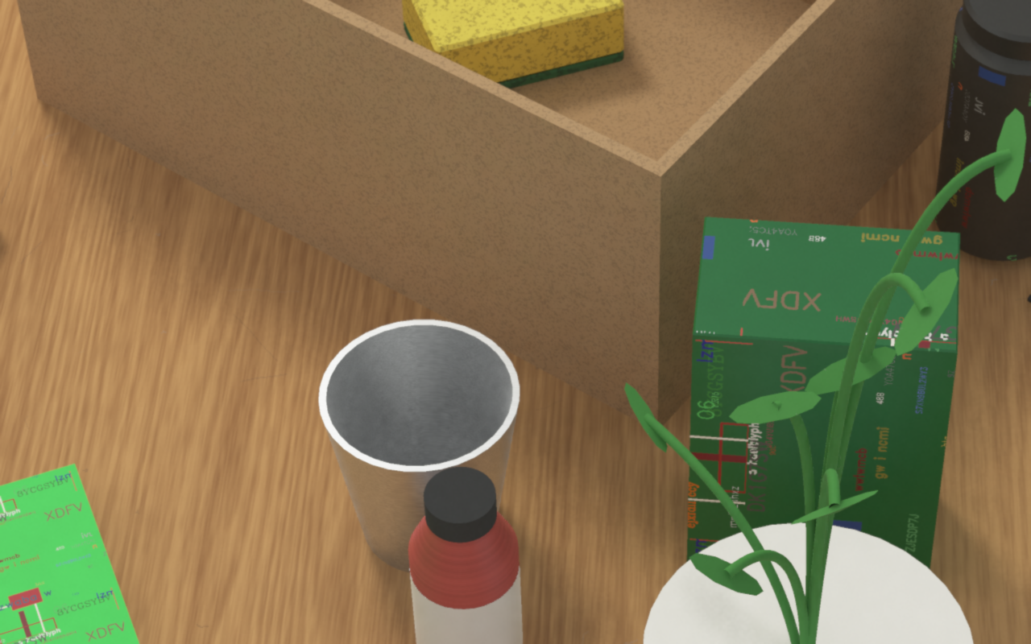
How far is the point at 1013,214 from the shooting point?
140.1 cm

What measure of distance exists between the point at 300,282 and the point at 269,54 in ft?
0.42

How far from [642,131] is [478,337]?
0.25 metres

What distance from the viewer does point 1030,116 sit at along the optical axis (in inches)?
53.27

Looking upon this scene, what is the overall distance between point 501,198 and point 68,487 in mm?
239

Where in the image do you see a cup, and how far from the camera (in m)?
(416, 420), 1.330 m

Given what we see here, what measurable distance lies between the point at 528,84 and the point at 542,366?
198 millimetres

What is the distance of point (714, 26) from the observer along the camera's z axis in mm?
1552

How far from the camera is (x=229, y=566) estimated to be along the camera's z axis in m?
1.32

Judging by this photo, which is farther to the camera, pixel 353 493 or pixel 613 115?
pixel 613 115

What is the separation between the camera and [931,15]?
1.42 m

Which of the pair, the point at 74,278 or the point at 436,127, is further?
the point at 74,278

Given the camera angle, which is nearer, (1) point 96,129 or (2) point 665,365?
(2) point 665,365

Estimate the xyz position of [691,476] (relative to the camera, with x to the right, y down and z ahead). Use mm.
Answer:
(76, 67, 1247)

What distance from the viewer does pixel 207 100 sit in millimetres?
1429

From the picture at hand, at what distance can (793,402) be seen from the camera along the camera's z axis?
3.301 feet

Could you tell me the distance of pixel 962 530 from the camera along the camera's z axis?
1.32 meters

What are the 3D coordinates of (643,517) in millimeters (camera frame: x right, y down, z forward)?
(59, 90, 1332)
